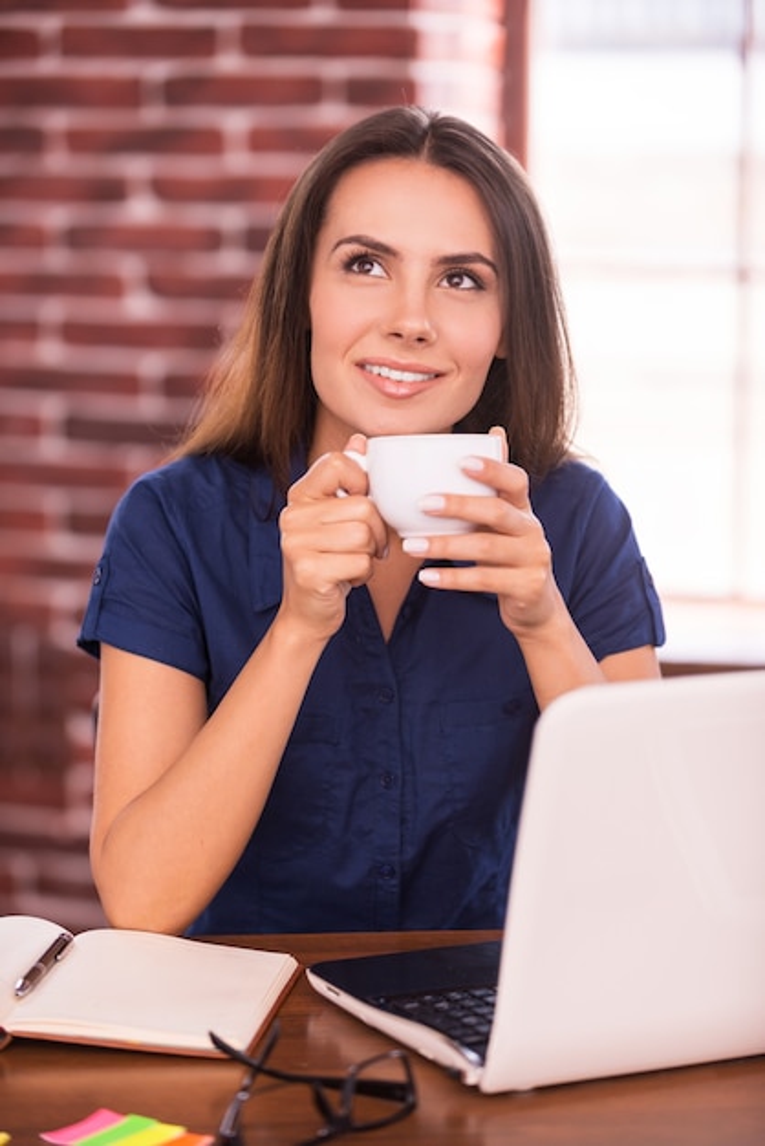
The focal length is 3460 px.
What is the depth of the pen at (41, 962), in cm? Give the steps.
Edges: (71, 933), (15, 997)
Physical size across the view ≈ 8.6 cm
Size in the image = √((71 − 15)² + (997 − 933)²) = 85 px
Distance from the camera = focal length × physical size / size in the image = 3460 × 8.6 / 85 = 350.1 cm
